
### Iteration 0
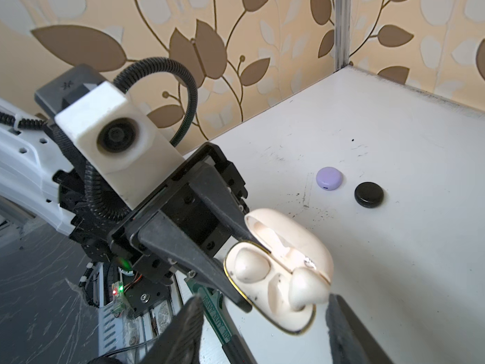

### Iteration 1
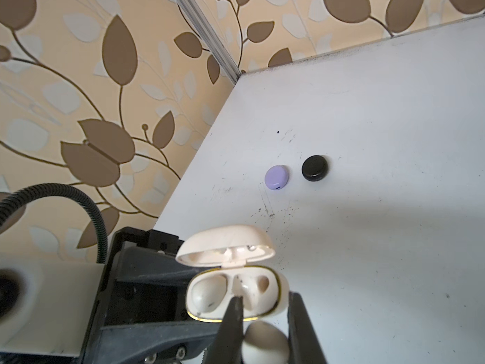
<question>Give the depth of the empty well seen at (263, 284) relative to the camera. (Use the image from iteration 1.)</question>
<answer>Somewhere near 120 mm.</answer>
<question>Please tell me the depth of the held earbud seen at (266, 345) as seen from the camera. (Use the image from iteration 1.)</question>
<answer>I'd estimate 67 mm.</answer>
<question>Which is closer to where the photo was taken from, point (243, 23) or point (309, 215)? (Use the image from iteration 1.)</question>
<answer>It looks like point (309, 215) is nearer.</answer>
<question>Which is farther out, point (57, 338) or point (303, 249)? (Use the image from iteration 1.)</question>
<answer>Point (303, 249) is farther.</answer>
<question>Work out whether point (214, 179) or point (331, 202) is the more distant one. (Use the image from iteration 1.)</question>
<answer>Point (214, 179) is further away.</answer>
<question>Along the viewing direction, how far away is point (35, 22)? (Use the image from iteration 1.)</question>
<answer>That's 500 mm.</answer>
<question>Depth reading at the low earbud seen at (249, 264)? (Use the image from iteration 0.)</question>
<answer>Roughly 120 mm from the viewpoint.</answer>
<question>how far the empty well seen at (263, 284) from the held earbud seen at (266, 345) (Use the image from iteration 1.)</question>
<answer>Close to 54 mm.</answer>
